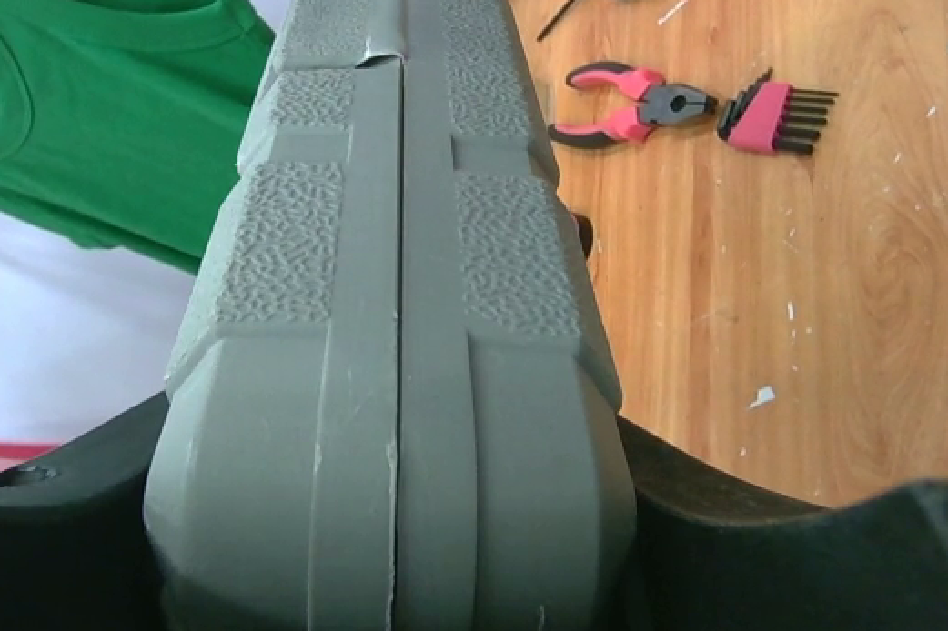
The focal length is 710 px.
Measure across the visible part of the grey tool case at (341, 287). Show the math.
Actual span ≈ 4.7 cm
Endpoints: (195, 288), (590, 286)
Span in pixels = √((590 − 195)² + (288 − 286)²) = 395 px
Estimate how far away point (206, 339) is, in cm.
7.4
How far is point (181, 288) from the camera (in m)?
0.712
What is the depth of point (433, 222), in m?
0.087
